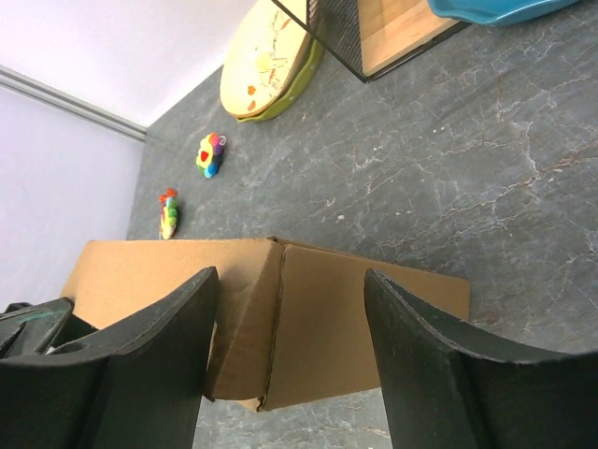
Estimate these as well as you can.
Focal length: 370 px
For pixel (575, 192) versus pixel (297, 412), the deeper object is pixel (297, 412).
From the lens, pixel (141, 103) is about 82.9 centimetres away.
Along the camera's viewing axis, pixel (358, 228) is 34.7 centimetres out.
Relative to the camera, pixel (226, 127) sits at a depth of 59.0 centimetres.
Measured point to point, pixel (358, 228) and pixel (575, 192) are 16.8 centimetres apart.
The range from the camera to pixel (78, 164) is 82.4 centimetres.
The camera is separated from pixel (332, 62) by 43.7 centimetres.
